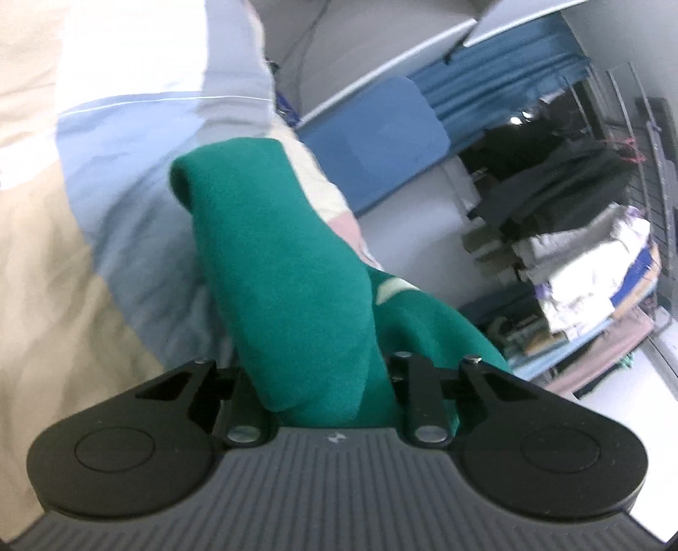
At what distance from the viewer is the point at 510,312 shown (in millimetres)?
1945

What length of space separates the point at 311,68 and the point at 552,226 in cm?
113.9

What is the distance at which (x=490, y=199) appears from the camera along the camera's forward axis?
120.8 cm

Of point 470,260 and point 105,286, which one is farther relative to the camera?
point 470,260

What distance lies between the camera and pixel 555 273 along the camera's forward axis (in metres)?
1.154

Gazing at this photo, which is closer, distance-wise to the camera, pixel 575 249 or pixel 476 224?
pixel 575 249

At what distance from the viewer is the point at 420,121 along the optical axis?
1122 mm

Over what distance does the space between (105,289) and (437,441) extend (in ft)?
0.597

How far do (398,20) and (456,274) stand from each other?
1932 millimetres

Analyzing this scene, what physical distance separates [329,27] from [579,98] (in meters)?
1.624

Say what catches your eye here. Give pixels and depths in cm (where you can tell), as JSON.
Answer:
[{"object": "patchwork bedspread", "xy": [106, 170], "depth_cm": 17.1}, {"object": "green garment", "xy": [293, 271]}]

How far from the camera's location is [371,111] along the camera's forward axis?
111.9cm

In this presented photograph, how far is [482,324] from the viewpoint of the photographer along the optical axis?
2.203m

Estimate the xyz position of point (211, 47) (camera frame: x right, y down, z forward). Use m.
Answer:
(-0.136, -0.234, 0.254)

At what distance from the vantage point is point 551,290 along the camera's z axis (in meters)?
1.167

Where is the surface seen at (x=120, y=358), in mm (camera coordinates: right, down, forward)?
(-123, 50, 140)

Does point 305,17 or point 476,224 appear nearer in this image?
point 305,17

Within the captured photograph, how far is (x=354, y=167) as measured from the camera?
4.003 ft
